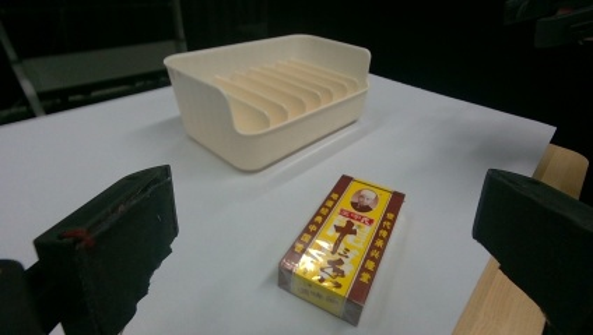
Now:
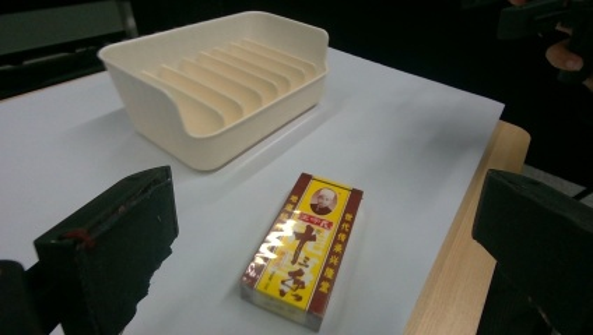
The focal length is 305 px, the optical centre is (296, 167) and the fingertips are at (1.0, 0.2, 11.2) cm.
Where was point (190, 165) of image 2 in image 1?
[235, 165]
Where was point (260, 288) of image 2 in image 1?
[299, 273]
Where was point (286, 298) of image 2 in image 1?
[324, 284]
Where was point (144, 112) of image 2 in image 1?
[198, 113]
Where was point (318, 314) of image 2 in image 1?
[358, 303]
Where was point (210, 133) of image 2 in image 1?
[257, 131]
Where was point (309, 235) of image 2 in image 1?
[349, 229]
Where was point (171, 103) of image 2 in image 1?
[224, 100]
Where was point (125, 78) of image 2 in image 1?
[184, 83]
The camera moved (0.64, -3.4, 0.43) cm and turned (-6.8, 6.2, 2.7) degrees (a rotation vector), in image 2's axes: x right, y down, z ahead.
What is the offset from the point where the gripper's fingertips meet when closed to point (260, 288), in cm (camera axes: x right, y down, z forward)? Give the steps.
Match in image 1: (299, 273)
Lens distortion: small
With the camera's turn undone = (299, 273) rotated by (6.8, -6.2, -2.7) degrees = (270, 235)
Parallax in y = 235 - 288 = -53 px
Pixels from centre = 235 - 167 = 68 px
Depth = (focal length × move down - pixels from centre × move ahead) / parallax = (305 × (-3.4) - 68 × 0.43) / (-53) = (-1037 - 29.24) / (-53) = -1066.24 / (-53) = 20.1 cm
Right of the camera = (x - centre x) × depth / focal length = (260 - 296) × 20.1 / 305 = -2.4 cm
Down from the camera = (y - centre y) × depth / focal length = (288 - 167) × 20.1 / 305 = 8.0 cm
Offset = (right, down, depth) - fingertips = (-2.4, 8.0, 20.1) - (1.0, 0.2, 11.2) = (-3.4, 7.8, 8.9) cm
Between the fingers? no
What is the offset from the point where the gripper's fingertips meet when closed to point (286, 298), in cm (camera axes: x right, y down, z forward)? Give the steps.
Match in image 1: (324, 284)
Lens distortion: small
With the camera's turn undone = (324, 284) rotated by (6.8, -6.2, -2.7) degrees = (295, 243)
Parallax in y = 243 - 298 = -55 px
Pixels from centre = 243 - 167 = 76 px
Depth = (focal length × move down - pixels from centre × move ahead) / parallax = (305 × (-3.4) - 76 × 0.43) / (-55) = (-1037 - 32.68) / (-55) = -1069.68 / (-55) = 19.4 cm
Right of the camera = (x - centre x) × depth / focal length = (286 - 296) × 19.4 / 305 = -0.6 cm
Down from the camera = (y - centre y) × depth / focal length = (298 - 167) × 19.4 / 305 = 8.3 cm
Offset = (right, down, depth) - fingertips = (-0.6, 8.3, 19.4) - (1.0, 0.2, 11.2) = (-1.6, 8.1, 8.2) cm
Between the fingers? no
